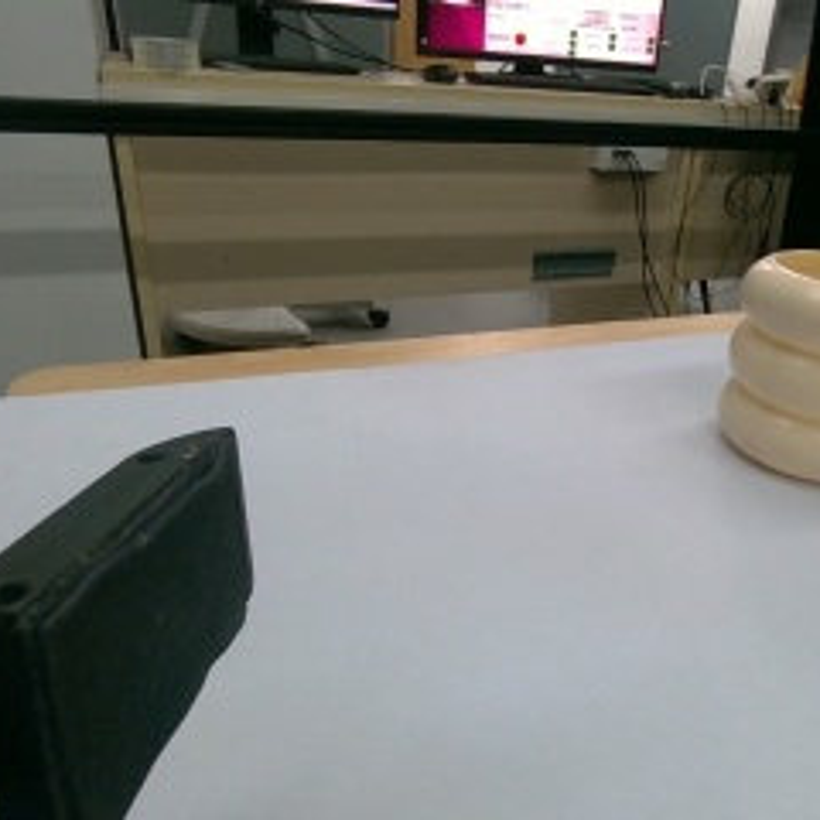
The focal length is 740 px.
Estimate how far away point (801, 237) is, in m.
1.55
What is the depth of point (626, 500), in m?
0.35
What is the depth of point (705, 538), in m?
0.32
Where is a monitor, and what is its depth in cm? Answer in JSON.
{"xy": [538, 35], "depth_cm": 174.8}
